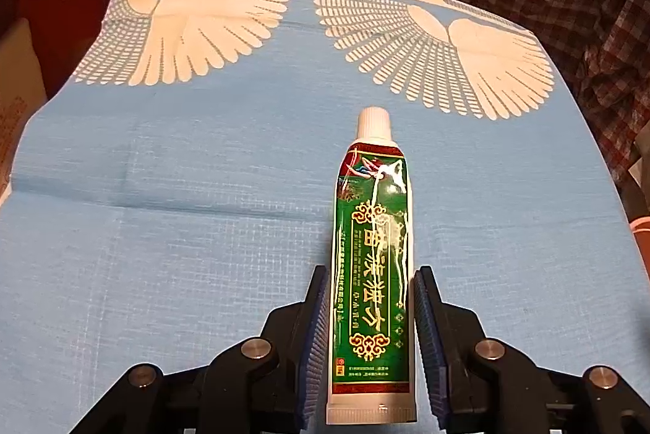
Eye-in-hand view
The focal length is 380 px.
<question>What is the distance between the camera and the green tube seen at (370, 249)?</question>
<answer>about 0.124 m</answer>
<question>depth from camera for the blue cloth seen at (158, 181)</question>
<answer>about 0.204 m</answer>
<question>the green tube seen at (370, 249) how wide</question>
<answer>about 0.026 m</answer>
